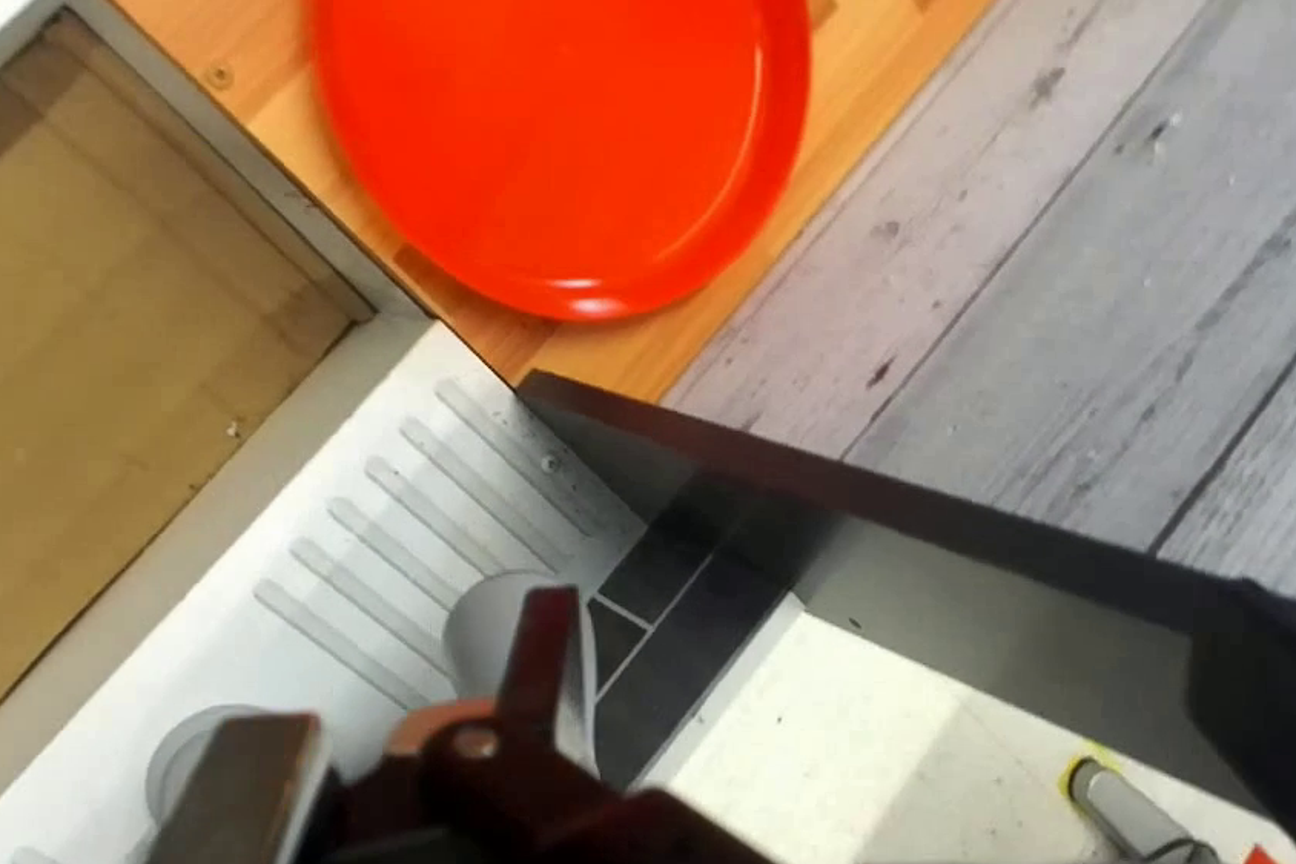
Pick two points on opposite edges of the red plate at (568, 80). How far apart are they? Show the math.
True span ≈ 16.5 cm
Edges: (337, 132), (800, 132)
Apparent span = 800 − 337 = 463 px
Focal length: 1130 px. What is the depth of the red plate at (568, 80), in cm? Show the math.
Depth = focal length × true span / apparent span = 1130 × 16.5 / 463 = 40.3 cm
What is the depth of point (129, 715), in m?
0.369
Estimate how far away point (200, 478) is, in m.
0.464
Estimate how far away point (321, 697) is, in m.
0.398
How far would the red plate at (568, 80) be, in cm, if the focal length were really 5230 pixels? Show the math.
Depth = focal length × true span / apparent span = 5230 × 16.5 / 463 = 186.4 cm
